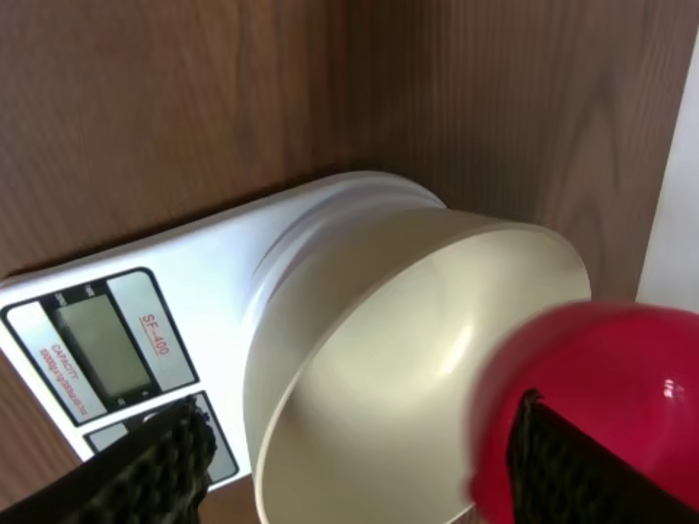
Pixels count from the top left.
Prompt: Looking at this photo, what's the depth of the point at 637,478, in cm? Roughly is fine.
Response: It's 6 cm away.

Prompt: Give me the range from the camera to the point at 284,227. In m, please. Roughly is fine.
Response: It's 0.21 m away.

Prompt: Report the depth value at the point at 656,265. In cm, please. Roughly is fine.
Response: Maybe 44 cm.

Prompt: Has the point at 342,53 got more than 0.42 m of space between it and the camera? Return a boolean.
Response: false

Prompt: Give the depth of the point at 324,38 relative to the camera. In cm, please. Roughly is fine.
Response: 20 cm, roughly.

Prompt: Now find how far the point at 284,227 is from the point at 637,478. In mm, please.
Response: Best guess: 169 mm.

